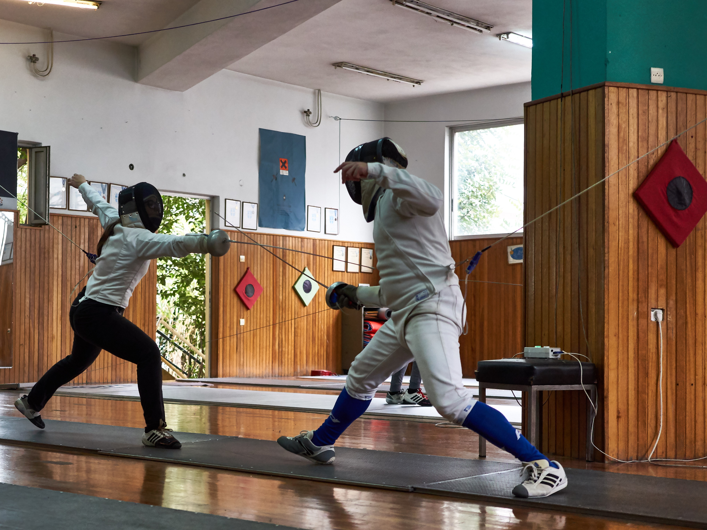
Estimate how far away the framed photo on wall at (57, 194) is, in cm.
873.4
